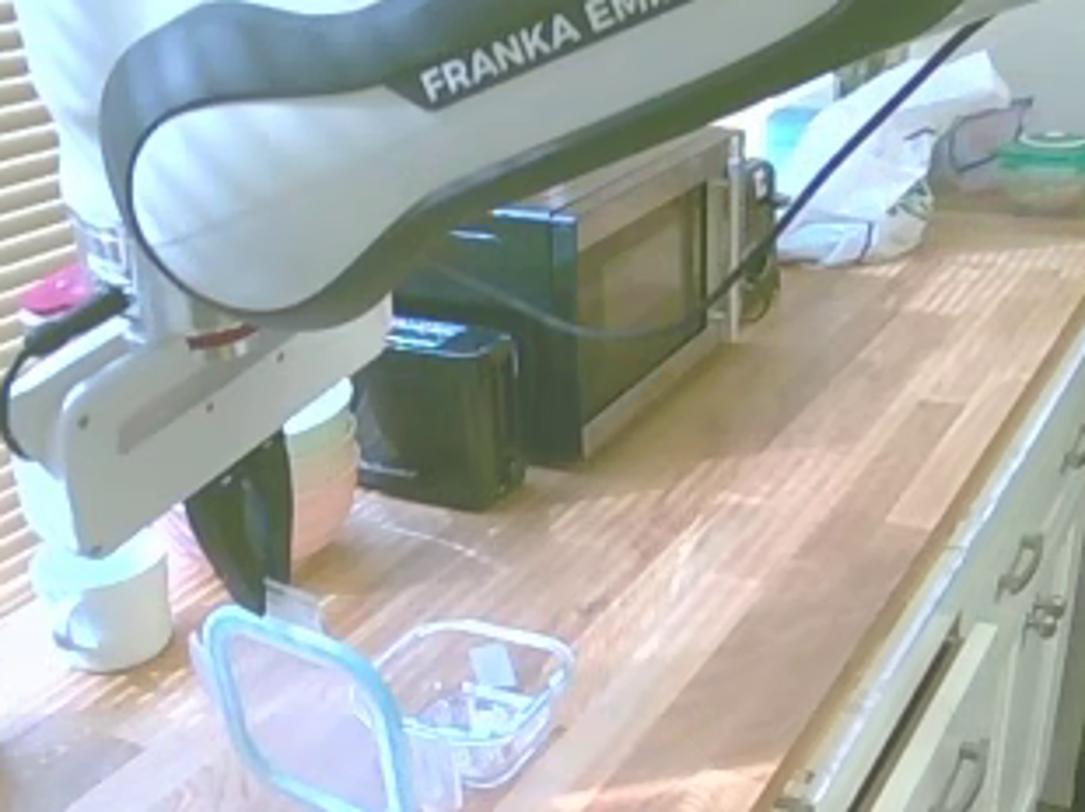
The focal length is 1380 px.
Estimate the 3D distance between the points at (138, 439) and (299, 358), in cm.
9.4
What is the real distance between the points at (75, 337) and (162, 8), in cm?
12.7
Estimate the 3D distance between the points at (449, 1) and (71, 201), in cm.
22.1
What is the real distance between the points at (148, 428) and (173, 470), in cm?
2.6
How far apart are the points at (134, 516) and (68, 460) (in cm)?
4.7
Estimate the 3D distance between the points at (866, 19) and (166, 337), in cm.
30.4
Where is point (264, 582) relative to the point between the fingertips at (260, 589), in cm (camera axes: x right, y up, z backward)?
0.5, 0.4, 1.9
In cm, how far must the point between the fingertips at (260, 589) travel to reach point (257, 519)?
5.3
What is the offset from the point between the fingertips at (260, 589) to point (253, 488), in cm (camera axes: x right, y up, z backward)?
0.4, 4.8, 4.4
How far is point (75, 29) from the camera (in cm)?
46.4
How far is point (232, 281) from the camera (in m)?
0.403
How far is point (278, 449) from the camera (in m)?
0.637
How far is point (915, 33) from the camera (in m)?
0.357
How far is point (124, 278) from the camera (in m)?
0.525
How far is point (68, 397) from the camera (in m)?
0.516
